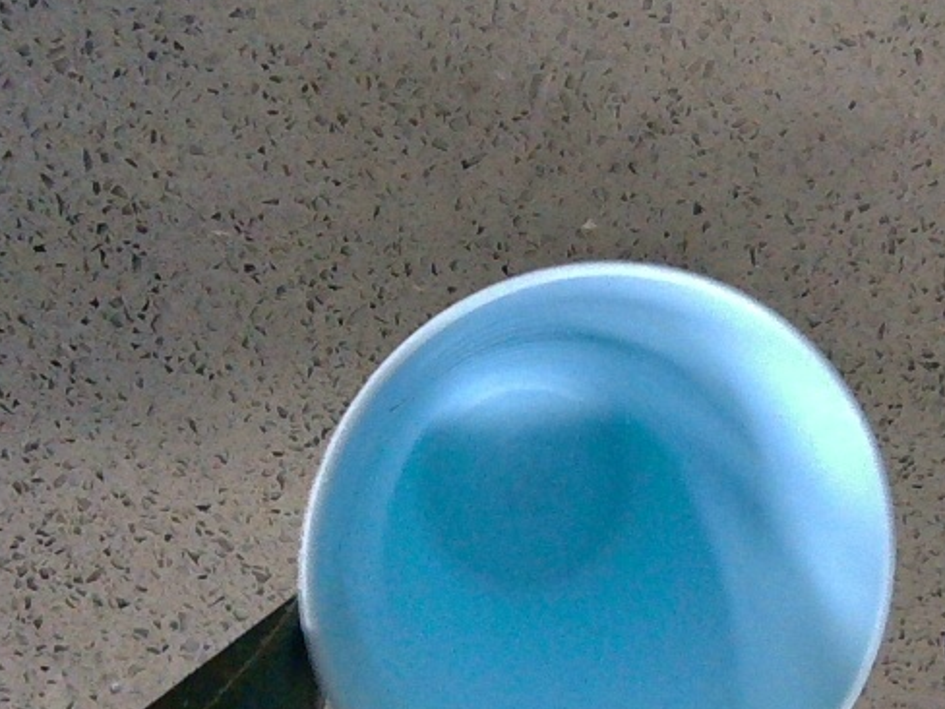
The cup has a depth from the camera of 6.9 inches.
